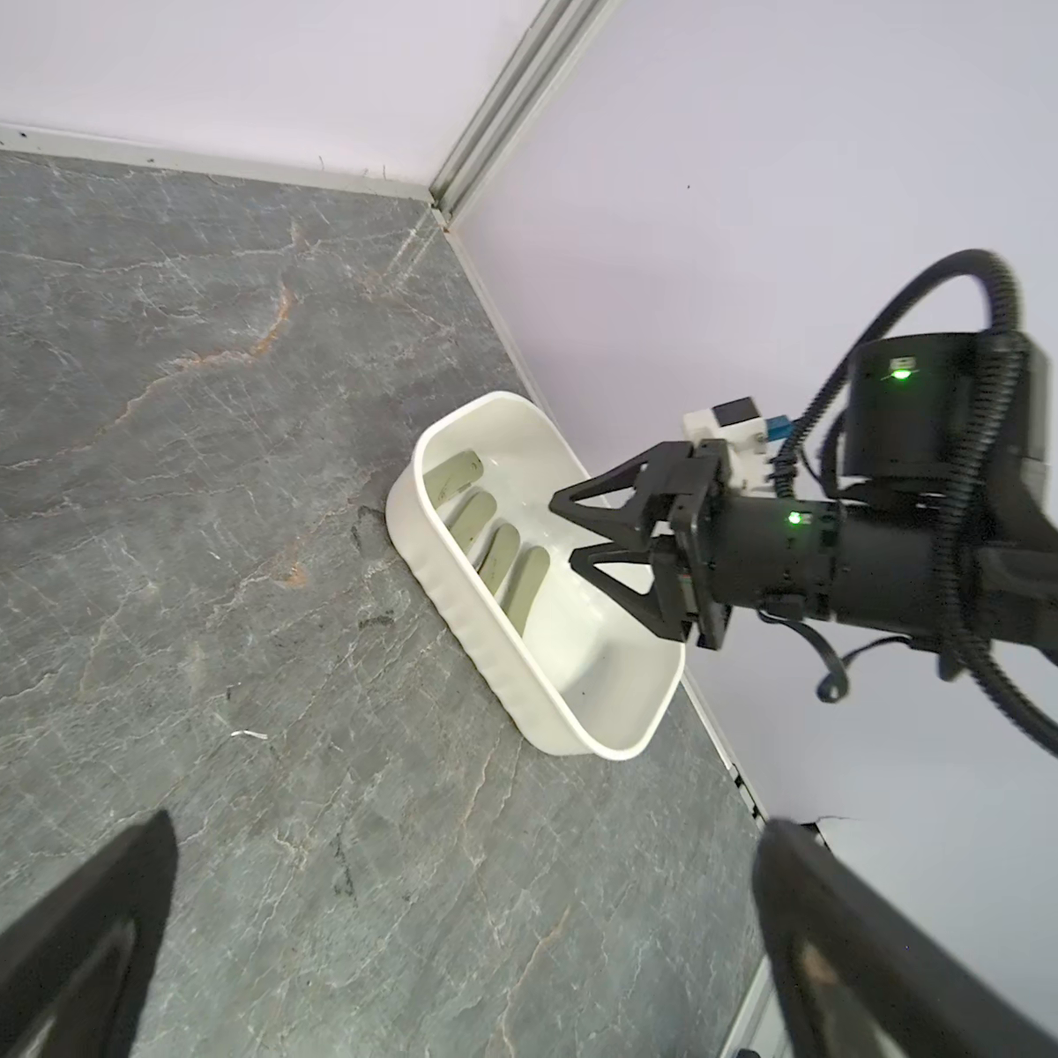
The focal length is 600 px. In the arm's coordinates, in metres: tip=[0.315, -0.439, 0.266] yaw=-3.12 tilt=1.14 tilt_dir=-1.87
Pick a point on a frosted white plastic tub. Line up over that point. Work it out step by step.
Frosted white plastic tub: pixel (582, 681)
Going straight down, the gripper lands at: (139, 903)
Offset right in the image ≈ 0.290 m
Offset up in the image ≈ 0.145 m
Image right, in the arm's axes = (cos(yaw), sin(yaw)) = (cos(-3.12), sin(-3.12)) = (-1.000, -0.022)
Image up, in the arm's axes = (-sin(yaw), cos(yaw)) = (0.022, -1.000)
Move = offset right × image right + offset up × image up = 0.290 × (-1.000, -0.022) + 0.145 × (0.022, -1.000) = (-0.287, -0.151) m
Goal = tip + move = (0.315, -0.439) + (-0.287, -0.151) = (0.028, -0.590) m
Length of the move = √((-0.287)² + (-0.151)²) = 0.324 m
Lined up to begin with (within 0.02 m)? 0.324 ≥ 0.02, so no
